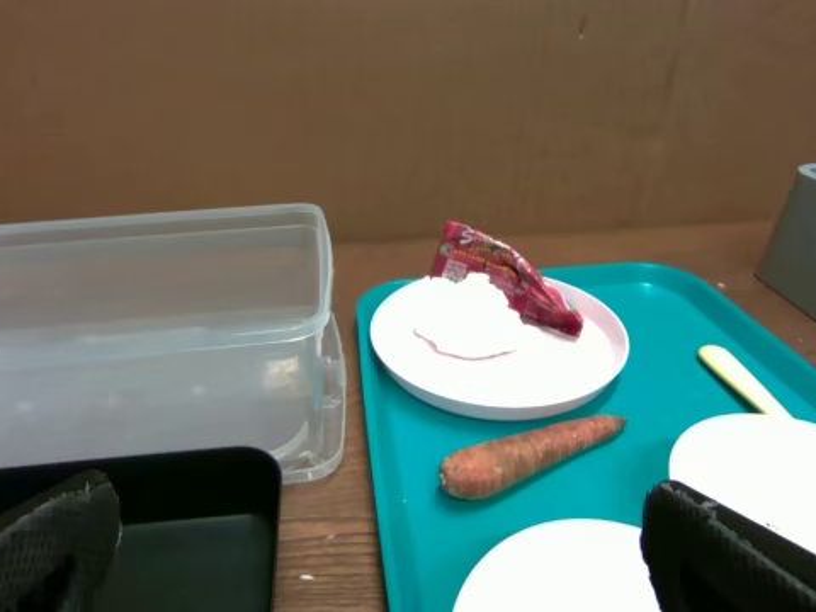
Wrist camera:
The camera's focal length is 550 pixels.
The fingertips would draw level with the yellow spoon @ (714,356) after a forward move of 26.0 cm.
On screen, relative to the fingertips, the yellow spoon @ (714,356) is higher.
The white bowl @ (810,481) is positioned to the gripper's right.
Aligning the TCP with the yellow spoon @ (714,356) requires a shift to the right.
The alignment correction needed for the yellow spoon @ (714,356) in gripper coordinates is 23.3 cm to the right and 12.8 cm down.
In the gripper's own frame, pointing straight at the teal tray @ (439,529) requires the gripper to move down.
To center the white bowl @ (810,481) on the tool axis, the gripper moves 21.2 cm to the right and 12.4 cm down.
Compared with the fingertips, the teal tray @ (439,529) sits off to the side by 3.0 cm to the right.
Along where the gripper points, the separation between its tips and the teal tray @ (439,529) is 13.3 cm.
